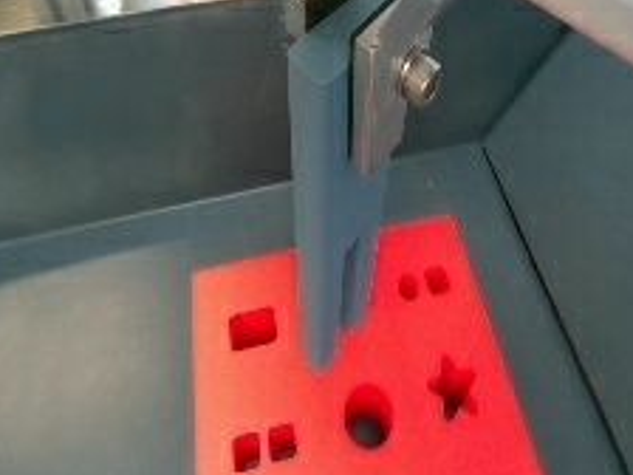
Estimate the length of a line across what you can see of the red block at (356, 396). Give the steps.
Actual size ≈ 22.8 cm
Edge pixels: (196, 400), (512, 394)
Size in the image = √((512 - 196)² + (400 - 394)²) = 316 px
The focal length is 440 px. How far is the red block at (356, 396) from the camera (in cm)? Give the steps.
Distance from the camera = focal length · actual size / size in the image = 440 · 22.8 / 316 = 31.7 cm
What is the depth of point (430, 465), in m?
0.295
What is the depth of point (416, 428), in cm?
30.7
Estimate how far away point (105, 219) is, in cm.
44.8
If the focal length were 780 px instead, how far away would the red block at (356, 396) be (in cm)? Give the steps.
Distance from the camera = focal length · actual size / size in the image = 780 · 22.8 / 316 = 56.3 cm
